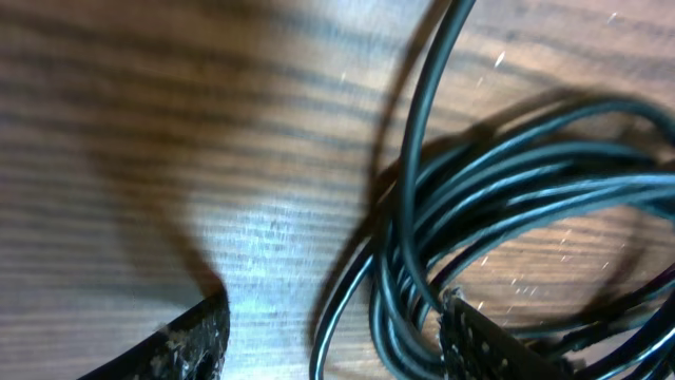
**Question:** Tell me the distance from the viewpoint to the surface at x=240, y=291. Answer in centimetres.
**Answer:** Its depth is about 9.4 centimetres.

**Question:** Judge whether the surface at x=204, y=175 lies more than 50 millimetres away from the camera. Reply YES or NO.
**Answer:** YES

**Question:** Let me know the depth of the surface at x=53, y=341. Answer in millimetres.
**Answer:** Its depth is about 88 millimetres.

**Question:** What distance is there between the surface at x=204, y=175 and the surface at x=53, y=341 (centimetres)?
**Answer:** That's roughly 6.3 centimetres.

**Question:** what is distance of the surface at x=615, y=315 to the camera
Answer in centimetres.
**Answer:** The depth is 14.8 centimetres.

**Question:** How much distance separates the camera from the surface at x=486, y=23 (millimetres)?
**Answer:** The camera is 73 millimetres from the surface at x=486, y=23.

